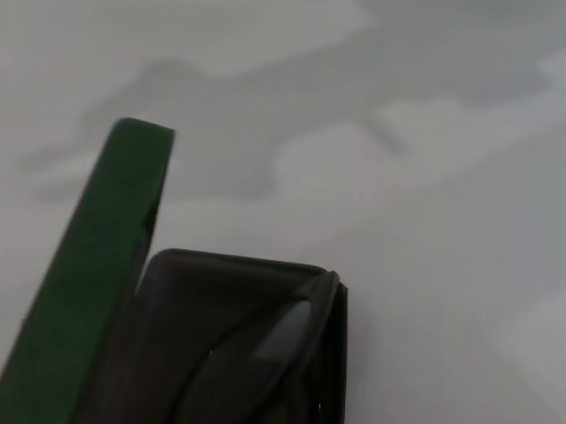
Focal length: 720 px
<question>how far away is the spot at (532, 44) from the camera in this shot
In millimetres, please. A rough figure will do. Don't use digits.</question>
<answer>three hundred forty-one millimetres</answer>
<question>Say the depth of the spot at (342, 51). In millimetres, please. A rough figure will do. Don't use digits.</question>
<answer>three hundred thirty-eight millimetres</answer>
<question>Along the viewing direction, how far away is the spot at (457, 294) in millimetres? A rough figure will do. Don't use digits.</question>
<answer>two hundred fifty-two millimetres</answer>
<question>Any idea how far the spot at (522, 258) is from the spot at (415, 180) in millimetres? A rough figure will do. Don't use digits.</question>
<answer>fifty-two millimetres</answer>
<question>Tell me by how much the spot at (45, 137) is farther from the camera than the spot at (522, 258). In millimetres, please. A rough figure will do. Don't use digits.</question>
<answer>forty millimetres</answer>
